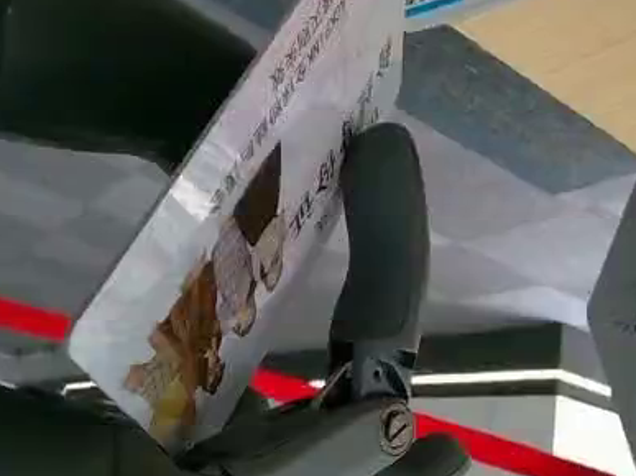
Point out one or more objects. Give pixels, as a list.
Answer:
- card (253, 187)

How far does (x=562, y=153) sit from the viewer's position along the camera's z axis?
67.78 inches

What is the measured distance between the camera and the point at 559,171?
181.2 centimetres

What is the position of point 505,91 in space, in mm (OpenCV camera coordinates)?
(398, -311, 1512)

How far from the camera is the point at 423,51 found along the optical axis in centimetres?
143.5

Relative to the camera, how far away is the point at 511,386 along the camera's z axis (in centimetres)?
323.4

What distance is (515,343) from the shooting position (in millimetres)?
3295

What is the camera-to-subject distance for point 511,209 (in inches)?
82.27

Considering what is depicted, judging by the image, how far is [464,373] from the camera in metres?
3.497

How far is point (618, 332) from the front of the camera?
1205 mm

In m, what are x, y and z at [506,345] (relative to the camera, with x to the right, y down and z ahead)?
(0.900, 0.514, 3.337)
